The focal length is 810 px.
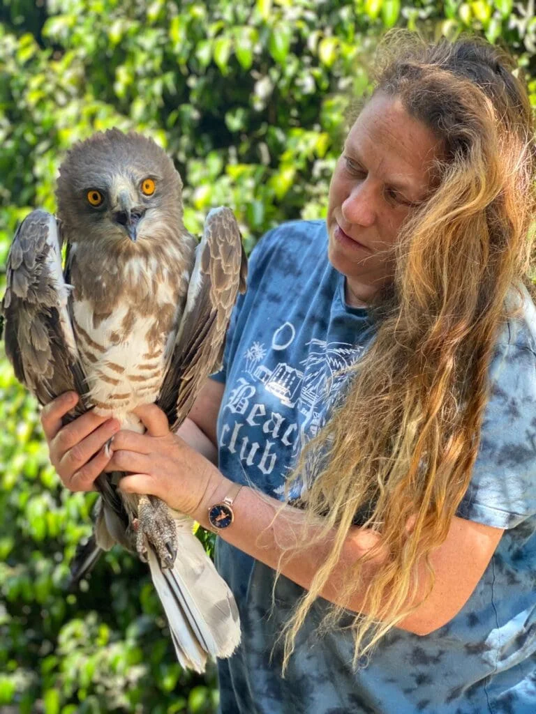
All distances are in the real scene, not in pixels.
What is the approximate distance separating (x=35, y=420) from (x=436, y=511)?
247 cm

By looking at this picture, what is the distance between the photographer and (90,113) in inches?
137

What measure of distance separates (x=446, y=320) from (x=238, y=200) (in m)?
1.76

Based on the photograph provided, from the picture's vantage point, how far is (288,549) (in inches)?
63.0

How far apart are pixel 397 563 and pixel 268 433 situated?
44 cm

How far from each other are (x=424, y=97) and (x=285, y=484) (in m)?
0.84

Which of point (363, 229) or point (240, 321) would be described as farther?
point (240, 321)

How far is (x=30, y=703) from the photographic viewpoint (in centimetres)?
374

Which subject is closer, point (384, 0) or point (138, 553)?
point (138, 553)

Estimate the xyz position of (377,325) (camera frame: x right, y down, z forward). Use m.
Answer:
(0.23, -0.07, 1.72)

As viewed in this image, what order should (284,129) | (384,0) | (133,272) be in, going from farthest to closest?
(284,129) → (384,0) → (133,272)

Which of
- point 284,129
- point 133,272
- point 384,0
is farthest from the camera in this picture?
point 284,129

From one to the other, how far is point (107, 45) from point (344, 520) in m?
2.77

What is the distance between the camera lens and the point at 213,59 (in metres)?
3.41

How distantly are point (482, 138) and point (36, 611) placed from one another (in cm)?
339

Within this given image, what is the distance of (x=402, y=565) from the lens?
1546 millimetres

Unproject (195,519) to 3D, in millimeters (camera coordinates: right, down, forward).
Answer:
(-153, 344, 1714)

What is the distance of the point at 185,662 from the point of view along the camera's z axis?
6.29 ft

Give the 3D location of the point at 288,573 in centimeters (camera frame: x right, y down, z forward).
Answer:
(4, 44, 165)

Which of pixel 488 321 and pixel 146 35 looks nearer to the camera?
pixel 488 321

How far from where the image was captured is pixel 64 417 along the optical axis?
6.23 feet

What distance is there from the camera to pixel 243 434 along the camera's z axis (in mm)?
1872

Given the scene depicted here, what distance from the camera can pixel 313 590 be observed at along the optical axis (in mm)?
1588
